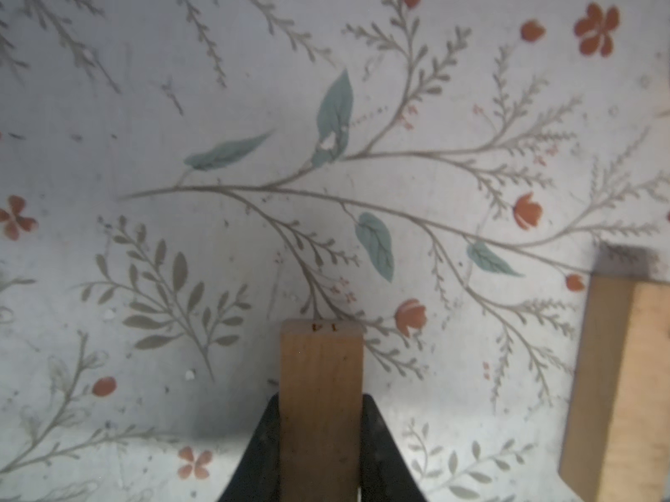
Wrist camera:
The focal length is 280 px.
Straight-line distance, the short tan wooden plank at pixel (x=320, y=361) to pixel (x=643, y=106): 0.14 m.
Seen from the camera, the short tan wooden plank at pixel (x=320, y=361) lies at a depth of 0.08 m.
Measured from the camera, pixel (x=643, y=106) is 0.10 m away.
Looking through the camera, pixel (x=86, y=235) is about 0.08 m away.
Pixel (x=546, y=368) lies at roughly 0.11 m from the camera.
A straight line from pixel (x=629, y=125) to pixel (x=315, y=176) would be 0.11 m long.
